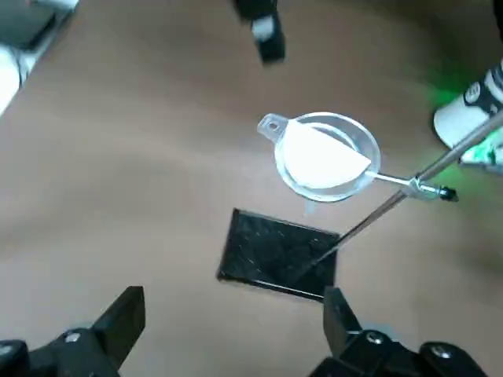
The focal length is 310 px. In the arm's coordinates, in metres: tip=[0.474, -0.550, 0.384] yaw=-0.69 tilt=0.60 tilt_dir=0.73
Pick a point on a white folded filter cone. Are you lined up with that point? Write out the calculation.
White folded filter cone: at (321, 153)
Spot straight below the gripper: (227, 328)
Gap right in the image ≈ 0.073 m
Gap up in the image ≈ 0.127 m
Image right, in the arm's axes = (cos(yaw), sin(yaw)) = (cos(-0.69), sin(-0.69)) = (0.771, -0.637)
Image up, in the arm's axes = (-sin(yaw), cos(yaw)) = (0.637, 0.771)
Move = gap right · image right + gap up · image up = 0.073 · (0.771, -0.637) + 0.127 · (0.637, 0.771) = (0.137, 0.051) m
New position = tip + move = (0.474, -0.550) + (0.137, 0.051) = (0.611, -0.499) m
Length of the move = √(0.137² + 0.051²) = 0.146 m
Lined up (within 0.02 m)? 0.146 ≥ 0.02, so no
